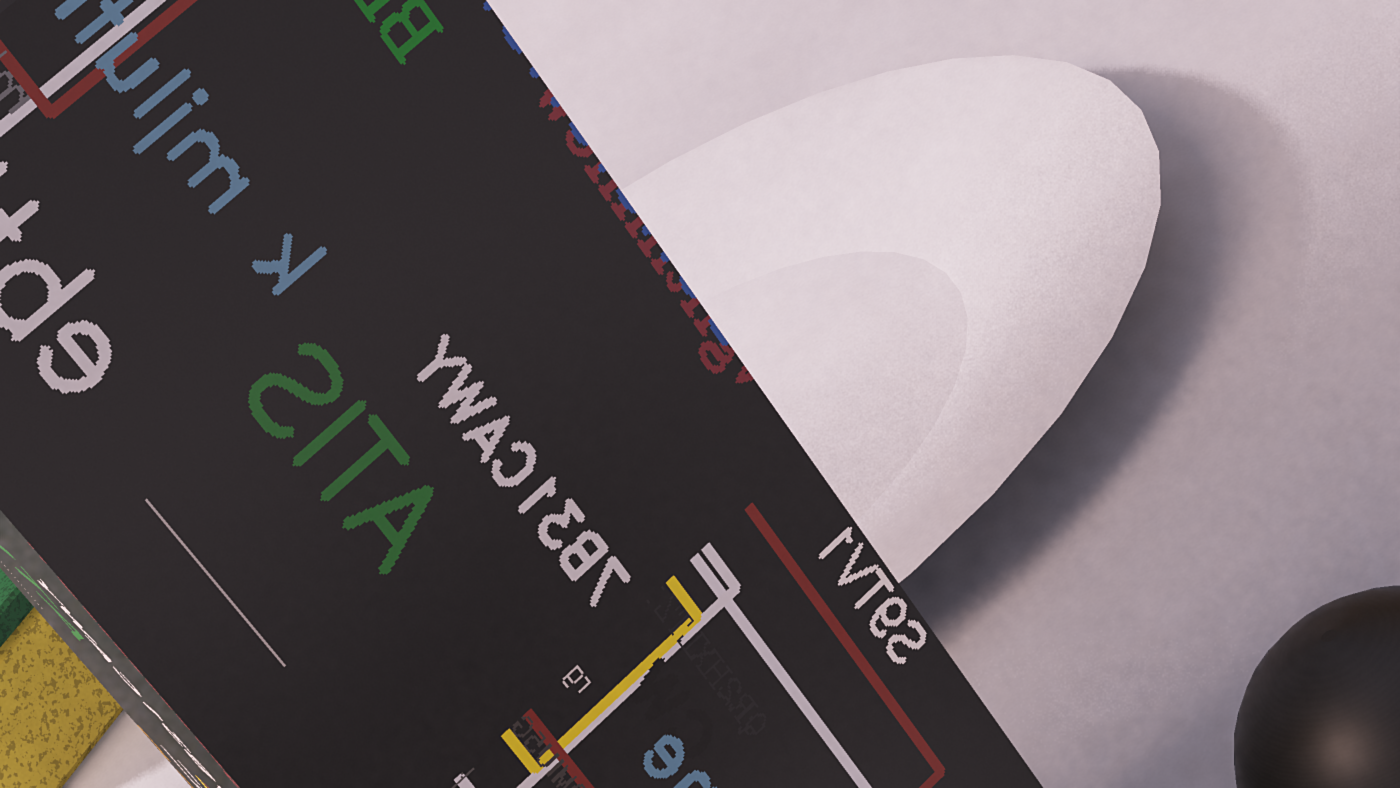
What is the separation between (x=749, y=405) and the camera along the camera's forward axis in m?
0.353

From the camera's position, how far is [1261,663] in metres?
0.405

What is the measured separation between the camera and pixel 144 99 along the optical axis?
316mm

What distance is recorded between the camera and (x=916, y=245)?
2.076 feet

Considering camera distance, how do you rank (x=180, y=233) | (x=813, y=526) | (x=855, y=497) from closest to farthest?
(x=180, y=233) → (x=813, y=526) → (x=855, y=497)

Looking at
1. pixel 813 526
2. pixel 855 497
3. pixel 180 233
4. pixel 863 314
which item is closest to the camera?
pixel 180 233

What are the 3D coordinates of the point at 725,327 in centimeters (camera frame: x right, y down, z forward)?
(0.5, -1.4, 65.5)

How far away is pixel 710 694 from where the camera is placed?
357 millimetres

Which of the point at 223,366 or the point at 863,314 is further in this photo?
the point at 863,314

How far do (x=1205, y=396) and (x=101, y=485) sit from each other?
0.262 m

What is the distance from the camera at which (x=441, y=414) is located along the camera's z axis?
336 millimetres

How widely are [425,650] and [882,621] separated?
56 millimetres

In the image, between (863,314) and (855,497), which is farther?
(863,314)

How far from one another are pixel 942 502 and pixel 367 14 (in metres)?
0.227

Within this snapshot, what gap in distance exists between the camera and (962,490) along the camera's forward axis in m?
0.529

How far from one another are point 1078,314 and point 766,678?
0.208 m

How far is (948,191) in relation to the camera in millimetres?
633

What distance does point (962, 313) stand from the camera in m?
0.602

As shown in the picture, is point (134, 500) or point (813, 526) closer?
point (134, 500)

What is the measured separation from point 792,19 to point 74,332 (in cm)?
47.7

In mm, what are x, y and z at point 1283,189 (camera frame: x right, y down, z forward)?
(106, -37, 579)

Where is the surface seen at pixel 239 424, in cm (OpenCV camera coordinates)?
(-4.7, 0.3, 32.6)

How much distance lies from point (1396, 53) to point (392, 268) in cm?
31.3
